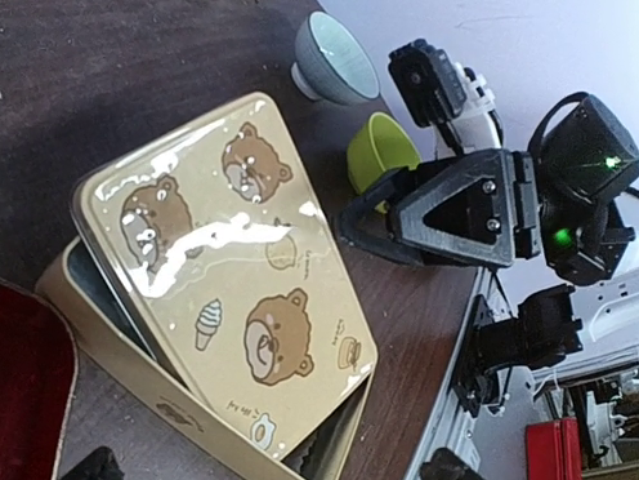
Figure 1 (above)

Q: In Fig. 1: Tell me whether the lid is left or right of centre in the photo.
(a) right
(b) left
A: b
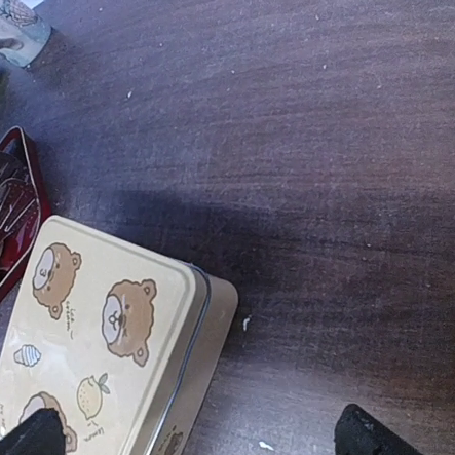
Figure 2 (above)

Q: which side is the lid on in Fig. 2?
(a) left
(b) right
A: a
